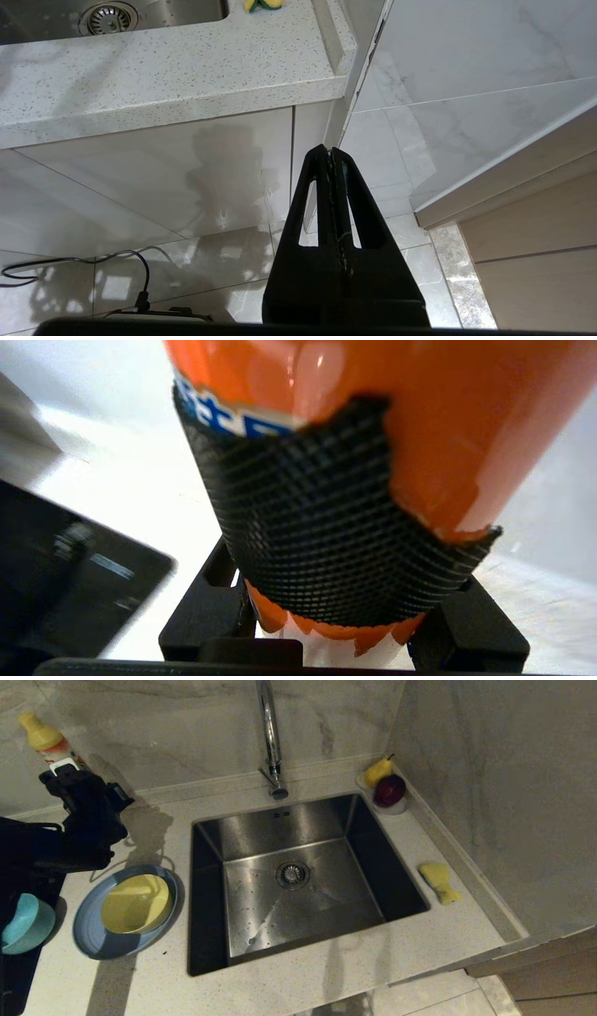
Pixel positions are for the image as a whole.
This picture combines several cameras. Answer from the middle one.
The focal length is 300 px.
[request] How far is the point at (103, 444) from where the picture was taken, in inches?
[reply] 11.2
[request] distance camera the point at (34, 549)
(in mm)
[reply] 234
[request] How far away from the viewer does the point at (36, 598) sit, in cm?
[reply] 20.7
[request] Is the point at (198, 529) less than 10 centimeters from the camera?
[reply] No.
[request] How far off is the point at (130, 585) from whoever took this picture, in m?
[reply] 0.216
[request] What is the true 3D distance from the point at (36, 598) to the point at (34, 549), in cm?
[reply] 4.7
